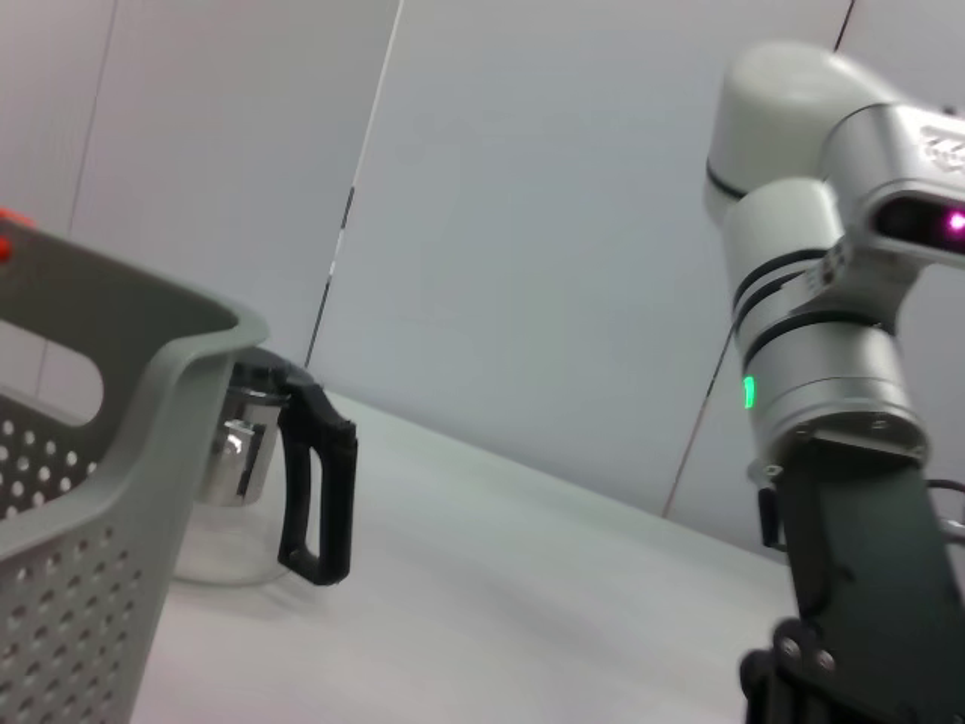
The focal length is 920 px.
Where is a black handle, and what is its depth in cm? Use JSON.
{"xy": [309, 423], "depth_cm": 49.1}
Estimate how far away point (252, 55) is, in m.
0.758
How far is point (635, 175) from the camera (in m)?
0.838
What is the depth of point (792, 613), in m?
0.738
